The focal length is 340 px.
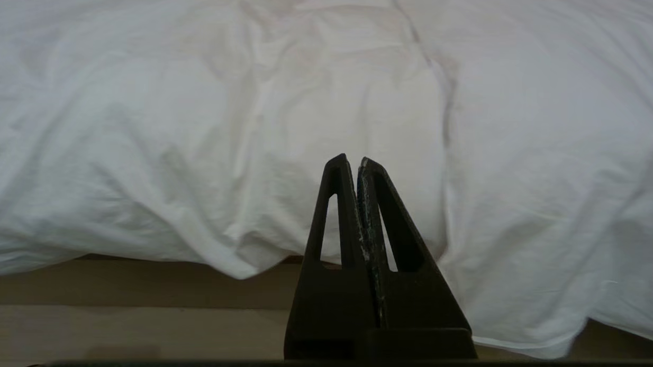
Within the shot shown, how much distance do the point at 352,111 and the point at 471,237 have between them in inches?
7.73

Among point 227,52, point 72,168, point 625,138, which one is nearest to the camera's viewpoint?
point 625,138

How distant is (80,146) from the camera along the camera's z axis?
404 millimetres

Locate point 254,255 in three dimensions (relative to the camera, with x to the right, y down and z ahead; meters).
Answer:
(-0.093, 0.092, 0.443)

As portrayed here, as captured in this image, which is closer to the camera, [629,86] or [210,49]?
[629,86]

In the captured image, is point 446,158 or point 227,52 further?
point 227,52

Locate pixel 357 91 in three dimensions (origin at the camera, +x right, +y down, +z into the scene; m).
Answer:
(0.039, -0.114, 0.422)

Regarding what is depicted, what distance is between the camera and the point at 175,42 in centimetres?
49.5

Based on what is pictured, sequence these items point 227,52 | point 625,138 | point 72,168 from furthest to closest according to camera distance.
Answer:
point 227,52
point 72,168
point 625,138

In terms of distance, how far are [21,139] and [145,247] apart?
0.637ft

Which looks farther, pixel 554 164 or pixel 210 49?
pixel 210 49

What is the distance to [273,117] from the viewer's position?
1.360 feet

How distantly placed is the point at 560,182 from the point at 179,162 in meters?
0.42

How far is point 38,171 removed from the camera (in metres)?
0.41

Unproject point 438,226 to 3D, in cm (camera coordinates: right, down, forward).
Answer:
(13.3, 5.1, 40.4)

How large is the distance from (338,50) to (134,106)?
276 millimetres

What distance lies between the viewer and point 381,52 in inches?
18.56

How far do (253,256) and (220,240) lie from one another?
4.6cm

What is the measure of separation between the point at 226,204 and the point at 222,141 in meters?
0.08

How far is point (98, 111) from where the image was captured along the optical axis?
1.340 feet

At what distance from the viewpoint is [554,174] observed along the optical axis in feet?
1.11

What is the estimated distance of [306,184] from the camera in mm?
399

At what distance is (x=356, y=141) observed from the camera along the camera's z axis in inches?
15.67
